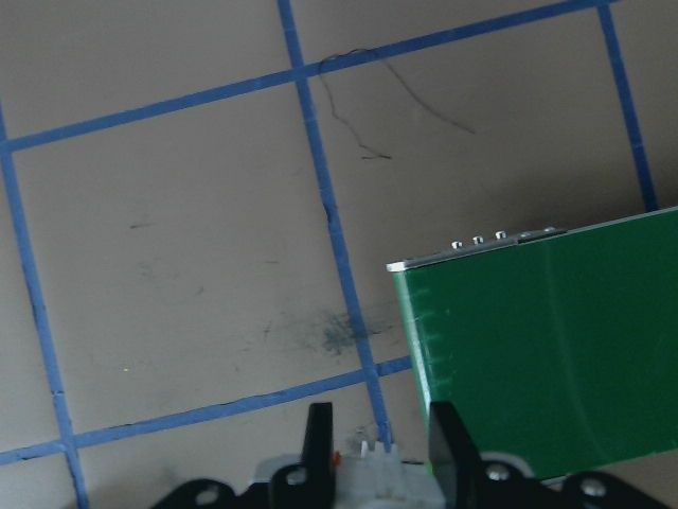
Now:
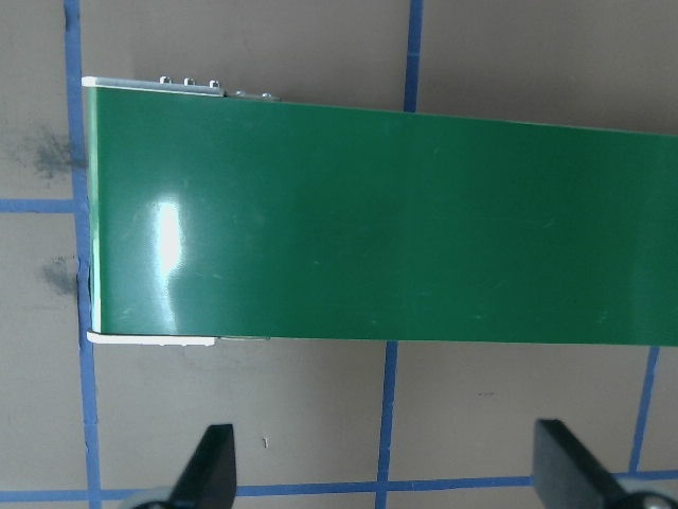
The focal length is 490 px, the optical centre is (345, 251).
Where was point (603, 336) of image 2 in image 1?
out of view
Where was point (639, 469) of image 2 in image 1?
out of view
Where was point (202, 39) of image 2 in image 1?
[443, 193]
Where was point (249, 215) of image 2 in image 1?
[568, 346]
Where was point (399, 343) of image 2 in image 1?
out of view
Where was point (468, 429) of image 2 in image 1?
out of view
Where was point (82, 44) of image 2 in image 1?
[342, 229]
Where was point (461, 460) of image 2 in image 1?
out of view
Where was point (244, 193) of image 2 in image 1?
[558, 326]
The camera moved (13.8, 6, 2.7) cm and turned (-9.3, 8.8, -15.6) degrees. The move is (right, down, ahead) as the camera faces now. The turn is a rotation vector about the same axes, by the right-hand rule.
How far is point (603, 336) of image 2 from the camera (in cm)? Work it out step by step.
Match in image 1: out of view, so can't triangulate
Depth by eye ≈ 34.7 cm
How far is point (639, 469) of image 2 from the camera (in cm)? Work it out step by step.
Match in image 1: out of view, so can't triangulate
Depth by eye ≈ 45.8 cm
